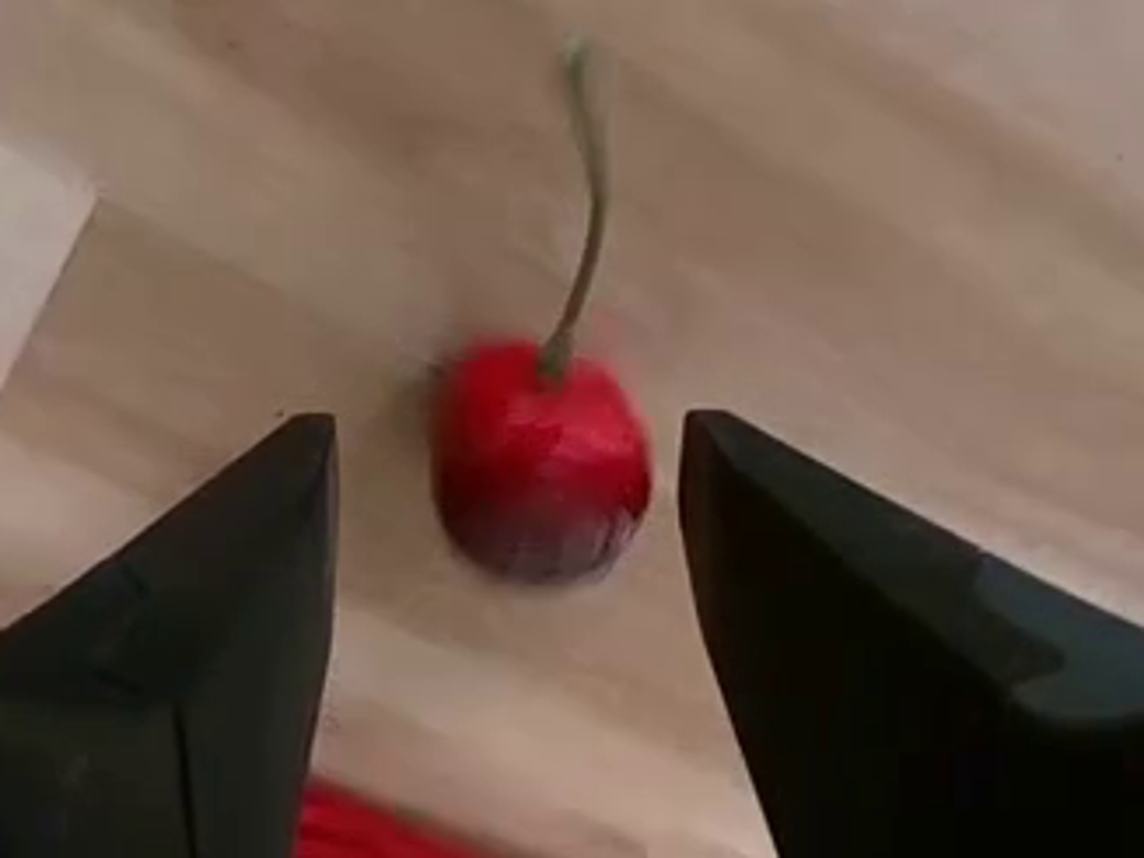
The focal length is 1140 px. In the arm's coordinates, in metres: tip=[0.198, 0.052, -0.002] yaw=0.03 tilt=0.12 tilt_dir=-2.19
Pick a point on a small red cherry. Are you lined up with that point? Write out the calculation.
Small red cherry: pixel (544, 467)
Where the gripper would land: (529, 458)
Offset right in the picture ~ 0.001 m
Offset up in the picture ~ 0.003 m
Picture right, in the arm's axes = (cos(yaw), sin(yaw)) = (cos(0.03), sin(0.03)) = (1.000, 0.030)
Picture up, in the arm's axes = (-sin(yaw), cos(yaw)) = (-0.030, 1.000)
Move = offset right * picture right + offset up * picture up = 0.001 * (1.000, 0.030) + 0.003 * (-0.030, 1.000) = (0.001, 0.003) m
Target = tip + move = (0.198, 0.052) + (0.001, 0.003) = (0.199, 0.055) m
Length of the move = sqrt(0.001**2 + 0.003**2) = 0.003 m
Lined up (within 0.02 m)? 0.003 < 0.02, so yes
